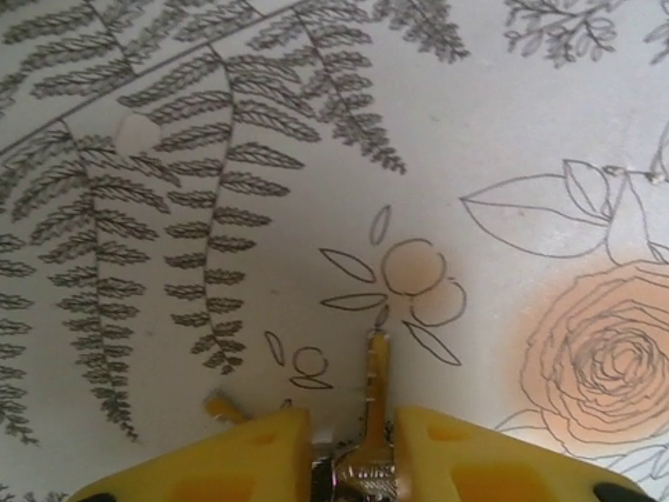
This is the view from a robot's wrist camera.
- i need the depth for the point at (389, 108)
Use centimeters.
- 8.2 centimeters
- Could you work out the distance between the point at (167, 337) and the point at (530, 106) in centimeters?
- 7.0 centimeters
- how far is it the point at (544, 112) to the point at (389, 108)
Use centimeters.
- 2.4 centimeters
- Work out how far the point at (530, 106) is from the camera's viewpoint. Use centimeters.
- 8.2 centimeters
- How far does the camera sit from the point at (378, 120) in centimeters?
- 8.2 centimeters
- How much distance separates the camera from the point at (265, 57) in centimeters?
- 7.9 centimeters
